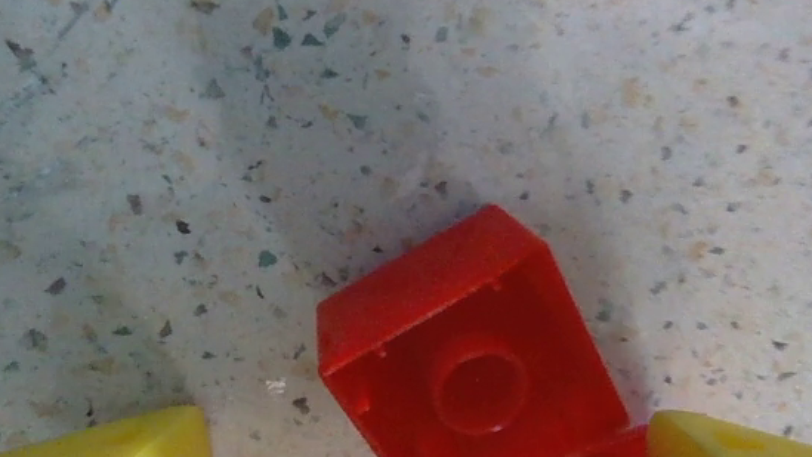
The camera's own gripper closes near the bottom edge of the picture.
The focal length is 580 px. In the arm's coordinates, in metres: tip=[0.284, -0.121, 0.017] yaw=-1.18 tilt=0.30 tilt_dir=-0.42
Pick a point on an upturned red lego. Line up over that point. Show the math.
Upturned red lego: pixel (469, 364)
Spot straight below the gripper: (424, 439)
Gap right in the picture ≈ 0.002 m
Gap up in the picture ≈ 0.022 m
Picture right, in the arm's axes = (cos(yaw), sin(yaw)) = (cos(-1.18), sin(-1.18)) = (0.381, -0.925)
Picture up, in the arm's axes = (-sin(yaw), cos(yaw)) = (0.925, 0.381)
Move = gap right × picture right + gap up × picture up = 0.002 × (0.381, -0.925) + 0.022 × (0.925, 0.381) = (0.021, 0.007) m
Goal = tip + move = (0.284, -0.121) + (0.021, 0.007) = (0.305, -0.114) m
Distance to move = √(0.021² + 0.007²) = 0.022 m
Lined up to begin with (within 0.02 m)? 0.022 ≥ 0.02, so no
